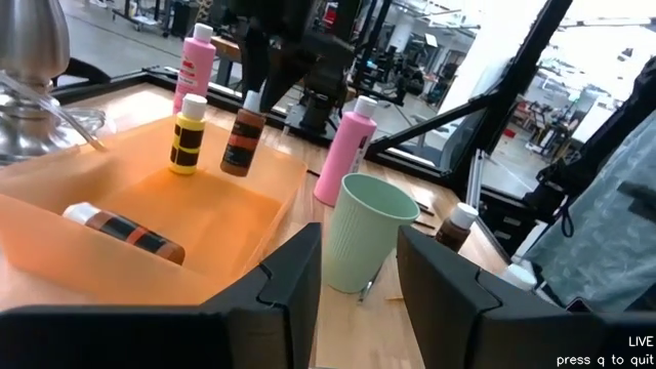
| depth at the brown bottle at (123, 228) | 0.9 ft |
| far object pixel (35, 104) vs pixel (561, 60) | Pixel (561, 60) |
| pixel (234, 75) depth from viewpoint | 5.8 ft |
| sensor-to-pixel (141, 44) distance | 11.4 ft |
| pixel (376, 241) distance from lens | 1.1 ft |
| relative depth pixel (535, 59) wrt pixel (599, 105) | -9.9 ft |
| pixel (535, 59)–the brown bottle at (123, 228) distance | 2.7 ft |
